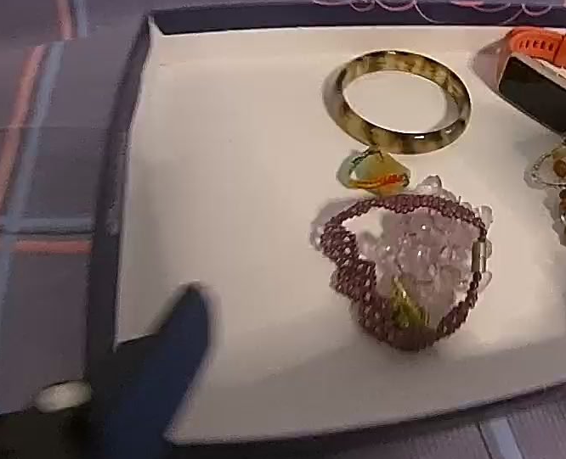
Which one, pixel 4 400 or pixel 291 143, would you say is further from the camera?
pixel 291 143

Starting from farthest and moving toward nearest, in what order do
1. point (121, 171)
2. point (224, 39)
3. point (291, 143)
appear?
point (224, 39) > point (291, 143) > point (121, 171)

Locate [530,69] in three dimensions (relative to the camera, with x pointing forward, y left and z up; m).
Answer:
(0.207, -0.110, 0.071)

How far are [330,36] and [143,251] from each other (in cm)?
13.4

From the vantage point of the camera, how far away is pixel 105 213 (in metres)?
0.160

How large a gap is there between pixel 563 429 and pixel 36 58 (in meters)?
0.282

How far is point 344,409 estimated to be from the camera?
149mm

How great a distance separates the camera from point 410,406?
0.149 m

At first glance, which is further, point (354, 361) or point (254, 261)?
point (254, 261)

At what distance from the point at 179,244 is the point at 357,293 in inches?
2.52

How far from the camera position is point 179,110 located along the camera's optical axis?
22.2cm

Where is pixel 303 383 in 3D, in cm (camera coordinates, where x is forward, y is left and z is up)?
(15.5, -0.5, -4.7)

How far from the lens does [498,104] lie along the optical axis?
0.740 feet

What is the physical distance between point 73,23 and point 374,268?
23.9 cm

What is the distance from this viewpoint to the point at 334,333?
6.46 inches

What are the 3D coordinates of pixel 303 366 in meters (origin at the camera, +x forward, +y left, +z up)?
(0.158, -0.005, -0.043)

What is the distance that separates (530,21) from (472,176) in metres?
0.106

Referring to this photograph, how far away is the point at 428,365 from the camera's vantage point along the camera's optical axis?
0.513 ft

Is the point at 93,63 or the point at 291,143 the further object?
the point at 93,63

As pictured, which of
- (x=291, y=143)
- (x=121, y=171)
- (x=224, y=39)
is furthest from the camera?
(x=224, y=39)

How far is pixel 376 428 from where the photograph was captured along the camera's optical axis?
120mm

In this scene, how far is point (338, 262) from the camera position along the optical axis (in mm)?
176

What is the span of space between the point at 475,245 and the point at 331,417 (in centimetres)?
7.3
